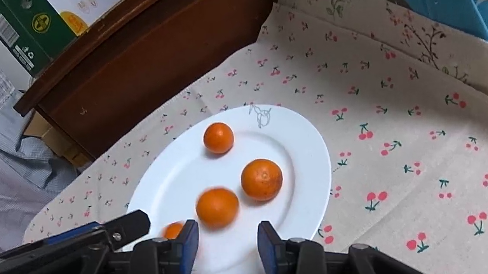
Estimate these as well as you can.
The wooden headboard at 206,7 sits 37 centimeters from the camera.
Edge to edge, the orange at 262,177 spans 3 centimeters.
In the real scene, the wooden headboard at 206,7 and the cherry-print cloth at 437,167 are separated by 35 centimeters, point to point.
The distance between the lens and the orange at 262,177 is 21 centimeters.
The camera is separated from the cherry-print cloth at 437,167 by 16 centimeters.
